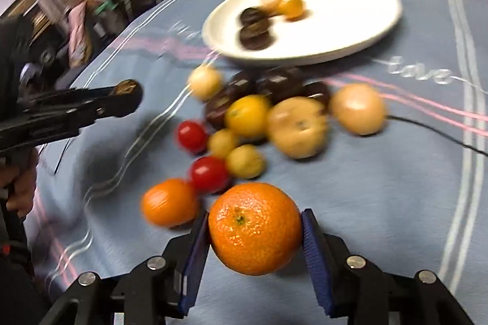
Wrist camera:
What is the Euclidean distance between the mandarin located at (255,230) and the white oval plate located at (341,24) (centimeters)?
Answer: 27 cm
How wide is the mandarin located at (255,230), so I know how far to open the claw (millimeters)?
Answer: 42 mm
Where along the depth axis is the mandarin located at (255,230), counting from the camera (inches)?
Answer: 4 in
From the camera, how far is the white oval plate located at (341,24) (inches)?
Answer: 10 in
